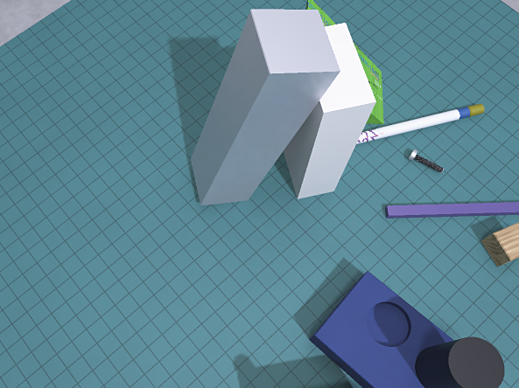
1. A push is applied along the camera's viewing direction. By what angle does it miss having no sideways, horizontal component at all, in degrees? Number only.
22
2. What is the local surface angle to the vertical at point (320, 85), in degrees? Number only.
0
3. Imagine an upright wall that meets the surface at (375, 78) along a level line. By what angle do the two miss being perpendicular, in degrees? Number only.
50
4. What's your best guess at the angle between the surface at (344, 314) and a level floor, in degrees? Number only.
0
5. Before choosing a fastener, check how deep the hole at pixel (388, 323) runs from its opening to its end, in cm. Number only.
0.7
